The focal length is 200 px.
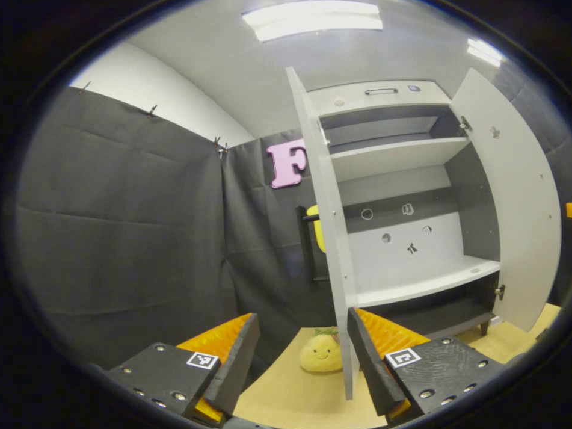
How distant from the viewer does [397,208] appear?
0.634 meters

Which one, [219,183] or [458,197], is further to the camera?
[219,183]

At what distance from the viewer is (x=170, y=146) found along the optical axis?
81.5 cm

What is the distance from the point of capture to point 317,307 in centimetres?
91.4

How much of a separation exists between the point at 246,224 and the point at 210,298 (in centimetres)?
49.4

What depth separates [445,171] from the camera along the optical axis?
1.903 ft

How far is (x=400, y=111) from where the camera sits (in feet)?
1.541

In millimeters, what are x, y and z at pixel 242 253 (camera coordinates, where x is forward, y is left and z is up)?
(1024, 245, -239)

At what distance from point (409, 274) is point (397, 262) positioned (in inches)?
3.14

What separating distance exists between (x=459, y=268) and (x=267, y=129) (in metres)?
2.814

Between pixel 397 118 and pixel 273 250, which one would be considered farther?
pixel 273 250

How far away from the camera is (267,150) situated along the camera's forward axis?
110.7 cm

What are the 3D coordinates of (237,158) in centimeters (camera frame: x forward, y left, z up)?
(114.3, 30.7, 39.9)

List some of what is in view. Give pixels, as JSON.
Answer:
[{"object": "wooden floor", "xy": [289, 399]}]

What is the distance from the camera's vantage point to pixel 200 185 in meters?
0.983

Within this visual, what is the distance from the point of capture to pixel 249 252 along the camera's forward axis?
1017 millimetres

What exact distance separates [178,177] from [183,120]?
34.58 inches

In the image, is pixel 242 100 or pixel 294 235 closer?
pixel 294 235
